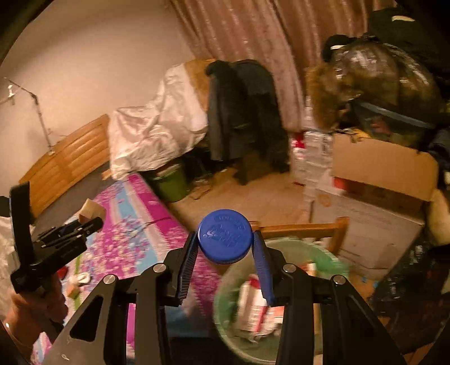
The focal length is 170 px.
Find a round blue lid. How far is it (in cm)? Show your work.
Pixel: (225, 235)
Opposite edges: (199, 243), (251, 229)
Size in the image = sqrt((251 - 199)^2 + (243 - 229)^2) = 54 px
Physical size ≈ 3.9 cm
Depth = focal length * physical size / size in the image = 170 * 3.9 / 54 = 12.3 cm
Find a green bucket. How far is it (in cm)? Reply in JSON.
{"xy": [297, 251], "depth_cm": 33.7}
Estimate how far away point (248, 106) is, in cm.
104.9
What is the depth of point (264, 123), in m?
1.10
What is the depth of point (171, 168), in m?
1.40
